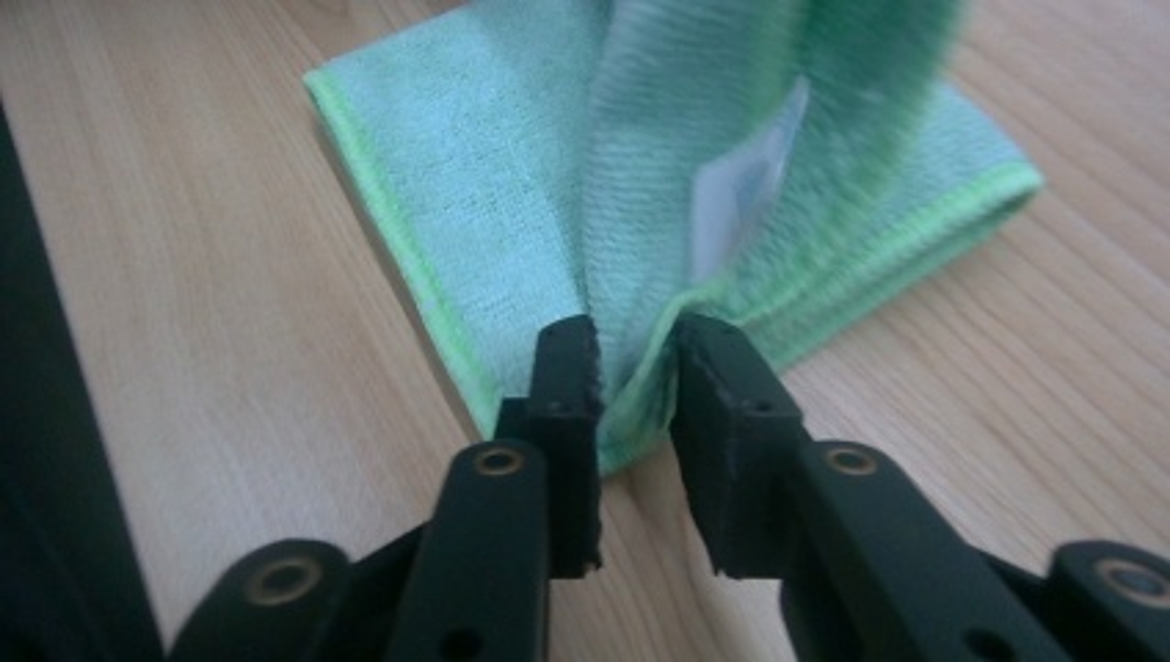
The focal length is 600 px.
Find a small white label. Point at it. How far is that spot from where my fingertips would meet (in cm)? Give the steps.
Where the fingertips would meet: at (631, 365), depth ≈ 11.2 cm
Small white label: at (740, 177), depth ≈ 10.2 cm
Ahead = object depth − fingertip depth = 10.2 − 11.2 = -1.0 cm
Right of the fingertips ≈ 1.8 cm
Down from the fingertips ≈ -3.2 cm
Straight-line distance = √(ahead² + right² + down²) = √((-1.0)² + 1.8² + (-3.2)²) = 3.8 cm
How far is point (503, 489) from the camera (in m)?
0.065
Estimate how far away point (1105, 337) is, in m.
0.124
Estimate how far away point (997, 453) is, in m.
0.116
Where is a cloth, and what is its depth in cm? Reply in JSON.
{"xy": [542, 122], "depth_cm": 15.0}
